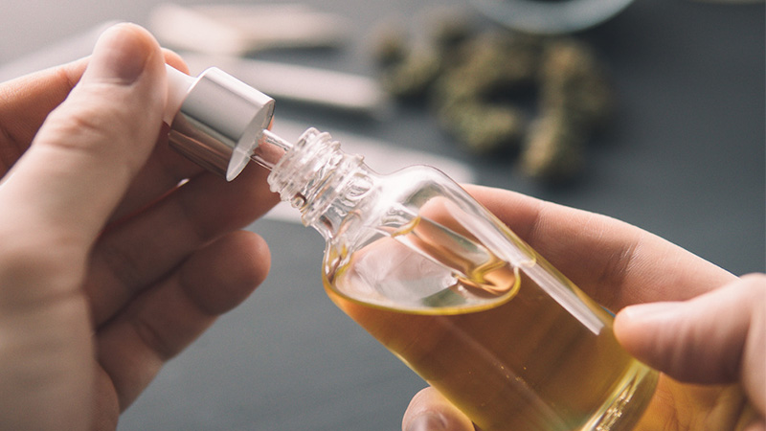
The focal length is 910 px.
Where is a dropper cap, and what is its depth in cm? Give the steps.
Pixel: (215, 119)
Endpoints: (167, 70), (252, 152)
Span in the image = √((252 - 167)² + (152 - 70)²) = 118 px
Actual span ≈ 2.1 cm
Depth = focal length × actual span / span in the image = 910 × 2.1 / 118 = 16.2 cm
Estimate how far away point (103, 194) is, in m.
0.150
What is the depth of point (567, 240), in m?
0.200
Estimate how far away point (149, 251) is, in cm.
19.6
